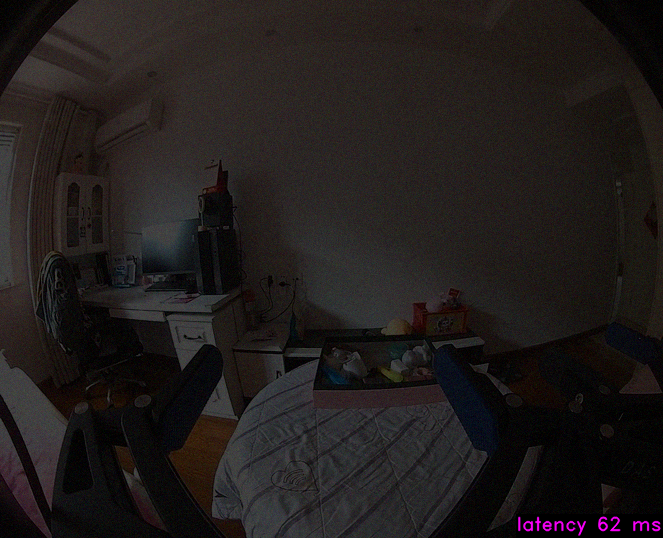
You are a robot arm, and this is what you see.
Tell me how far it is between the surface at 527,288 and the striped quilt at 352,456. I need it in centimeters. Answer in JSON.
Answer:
{"estimate_cm": 197}
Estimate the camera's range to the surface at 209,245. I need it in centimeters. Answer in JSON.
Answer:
{"estimate_cm": 127}
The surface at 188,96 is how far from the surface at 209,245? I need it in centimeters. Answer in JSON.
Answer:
{"estimate_cm": 139}
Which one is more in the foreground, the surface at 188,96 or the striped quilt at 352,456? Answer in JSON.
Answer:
{"estimate": "striped quilt at 352,456"}
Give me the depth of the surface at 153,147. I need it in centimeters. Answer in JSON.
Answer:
{"estimate_cm": 155}
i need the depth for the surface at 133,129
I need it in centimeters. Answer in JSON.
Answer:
{"estimate_cm": 141}
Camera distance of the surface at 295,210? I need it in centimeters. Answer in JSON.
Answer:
{"estimate_cm": 156}
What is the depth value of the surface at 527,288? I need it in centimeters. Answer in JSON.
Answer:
{"estimate_cm": 154}
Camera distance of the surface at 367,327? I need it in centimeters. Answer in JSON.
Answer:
{"estimate_cm": 163}
